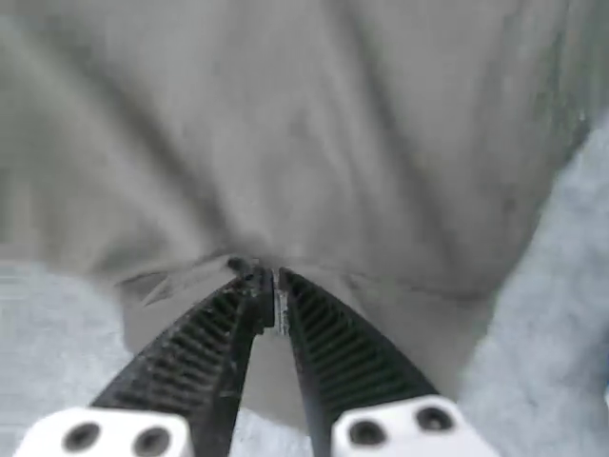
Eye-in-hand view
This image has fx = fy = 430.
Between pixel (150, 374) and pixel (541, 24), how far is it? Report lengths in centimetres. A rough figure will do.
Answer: 14 centimetres
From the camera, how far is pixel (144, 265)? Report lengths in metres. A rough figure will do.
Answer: 0.16 metres
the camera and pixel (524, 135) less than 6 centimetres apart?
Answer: no
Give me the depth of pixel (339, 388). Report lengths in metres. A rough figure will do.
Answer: 0.09 metres
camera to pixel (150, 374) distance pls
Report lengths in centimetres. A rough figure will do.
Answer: 9 centimetres
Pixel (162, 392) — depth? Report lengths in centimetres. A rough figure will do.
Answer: 8 centimetres
